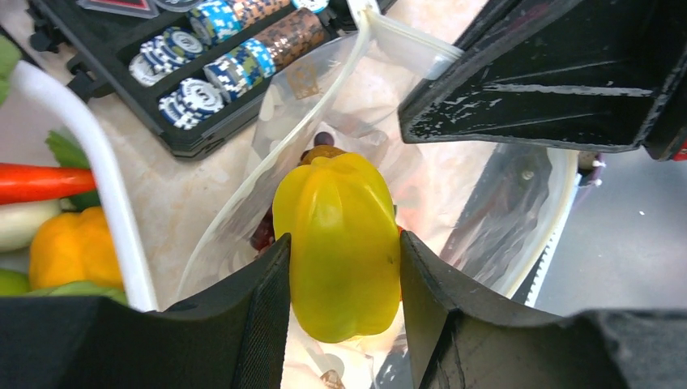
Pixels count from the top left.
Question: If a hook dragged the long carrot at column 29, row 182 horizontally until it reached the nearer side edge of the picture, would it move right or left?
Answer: left

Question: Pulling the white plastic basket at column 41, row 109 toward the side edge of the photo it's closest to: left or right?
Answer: left

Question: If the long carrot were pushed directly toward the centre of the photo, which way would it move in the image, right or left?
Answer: right

